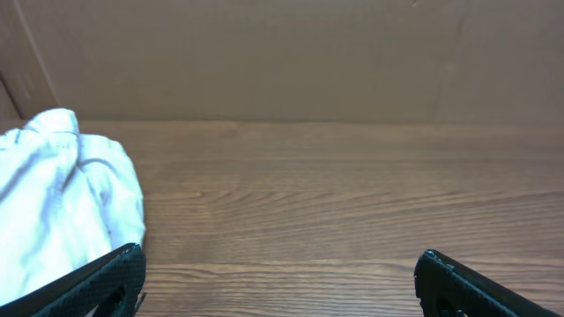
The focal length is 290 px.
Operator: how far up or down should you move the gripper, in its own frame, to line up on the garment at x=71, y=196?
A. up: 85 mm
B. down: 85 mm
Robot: B
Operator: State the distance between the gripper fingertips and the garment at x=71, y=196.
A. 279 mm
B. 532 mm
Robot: A
